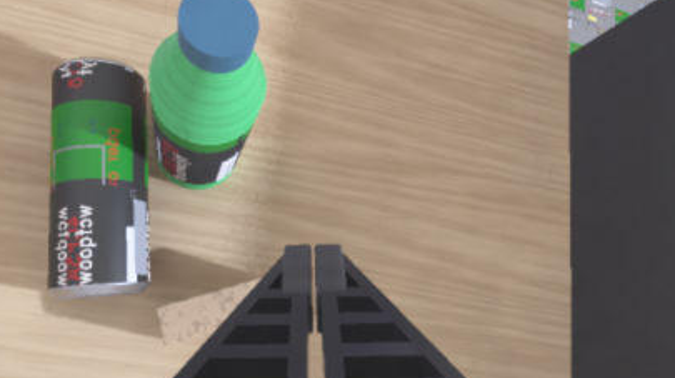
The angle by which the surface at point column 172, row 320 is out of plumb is 90 deg.
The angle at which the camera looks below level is 66 deg.
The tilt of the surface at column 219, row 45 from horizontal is 0 deg.
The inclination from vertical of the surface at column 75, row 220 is 70 deg.
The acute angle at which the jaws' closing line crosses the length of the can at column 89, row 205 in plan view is 86 deg.
